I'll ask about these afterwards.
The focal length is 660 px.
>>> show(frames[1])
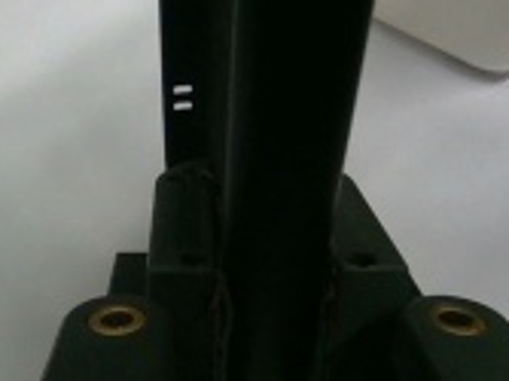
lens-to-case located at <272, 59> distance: 59 mm
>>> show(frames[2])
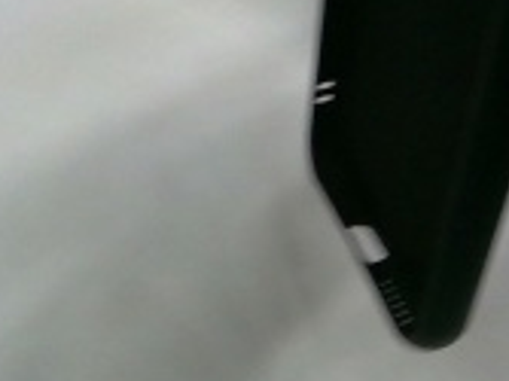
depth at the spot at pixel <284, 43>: 334 mm
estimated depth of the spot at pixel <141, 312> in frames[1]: 71 mm
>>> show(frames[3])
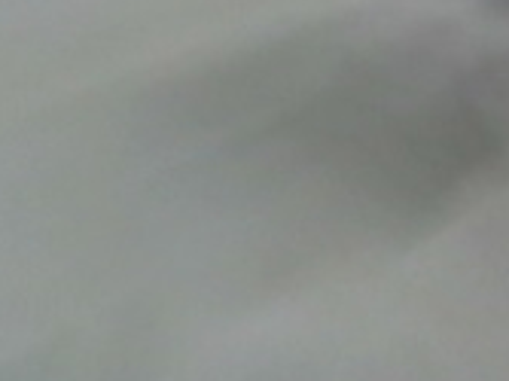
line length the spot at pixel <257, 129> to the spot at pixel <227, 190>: 38 mm
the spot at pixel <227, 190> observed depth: 242 mm
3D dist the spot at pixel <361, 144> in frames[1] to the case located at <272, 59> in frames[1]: 206 mm
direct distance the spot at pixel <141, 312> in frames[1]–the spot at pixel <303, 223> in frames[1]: 20 mm
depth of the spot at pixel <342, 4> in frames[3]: 352 mm
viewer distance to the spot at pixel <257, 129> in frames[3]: 270 mm
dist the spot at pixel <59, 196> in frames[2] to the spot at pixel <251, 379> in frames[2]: 101 mm
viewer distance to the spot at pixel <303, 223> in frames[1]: 70 mm
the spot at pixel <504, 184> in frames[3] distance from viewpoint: 258 mm
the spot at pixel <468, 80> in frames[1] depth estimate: 298 mm
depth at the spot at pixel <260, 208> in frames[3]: 237 mm
